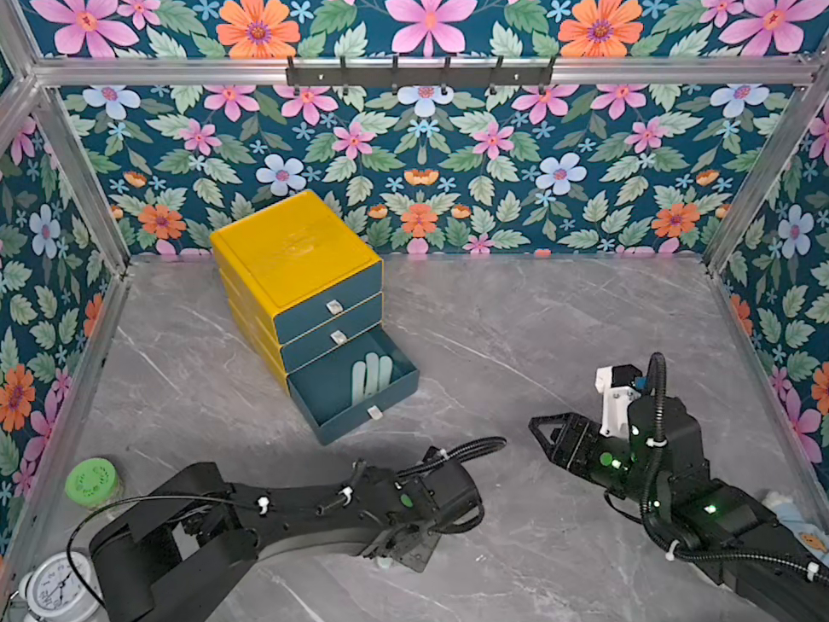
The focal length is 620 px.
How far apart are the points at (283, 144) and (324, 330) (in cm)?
35.0
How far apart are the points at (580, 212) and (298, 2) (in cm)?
63.0
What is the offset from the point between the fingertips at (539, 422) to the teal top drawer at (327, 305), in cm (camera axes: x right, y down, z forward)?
-28.8, -15.7, 8.1
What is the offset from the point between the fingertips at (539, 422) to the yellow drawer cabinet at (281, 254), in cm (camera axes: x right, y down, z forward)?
-35.9, -23.3, 11.4
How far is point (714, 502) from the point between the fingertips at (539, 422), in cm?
25.2
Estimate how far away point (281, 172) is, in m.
1.116
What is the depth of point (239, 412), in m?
1.018
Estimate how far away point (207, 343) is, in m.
1.100
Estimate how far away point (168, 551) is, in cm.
48.2
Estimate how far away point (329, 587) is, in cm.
84.5
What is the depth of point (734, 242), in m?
1.197
